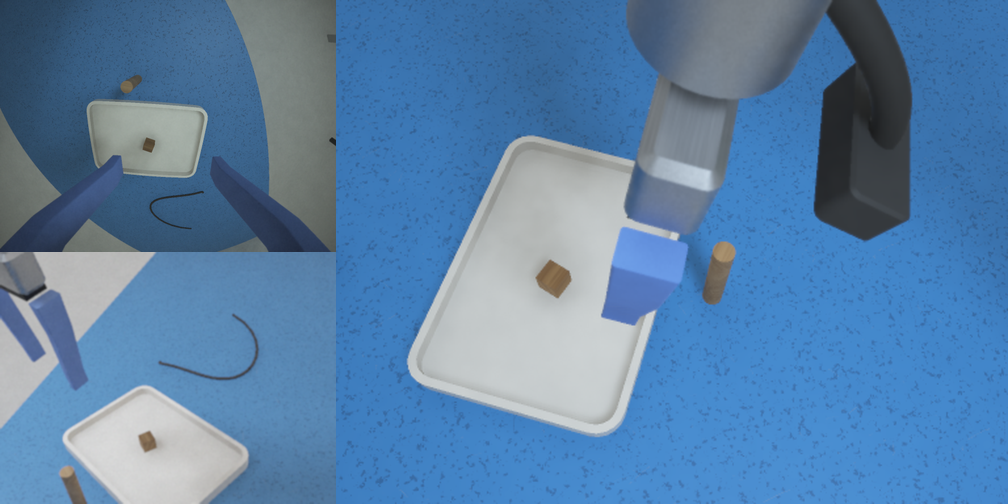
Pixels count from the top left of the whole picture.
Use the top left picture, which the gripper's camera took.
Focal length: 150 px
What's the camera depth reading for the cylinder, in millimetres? Close to 189 millimetres.
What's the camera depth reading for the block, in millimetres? Close to 303 millimetres.
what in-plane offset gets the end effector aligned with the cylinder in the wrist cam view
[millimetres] 47 millimetres to the left and 72 millimetres up to line up with the cylinder.
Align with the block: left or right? Going by the photo, left.
